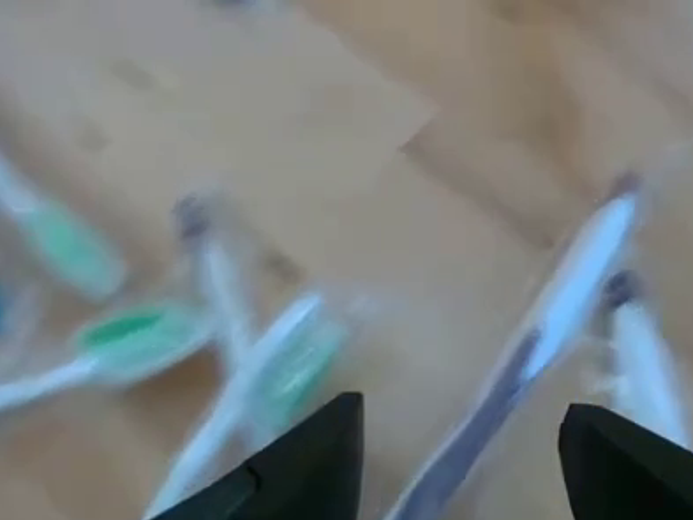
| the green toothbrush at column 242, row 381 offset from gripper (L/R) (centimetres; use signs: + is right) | -4.9 |
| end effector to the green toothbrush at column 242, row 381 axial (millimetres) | 23 |
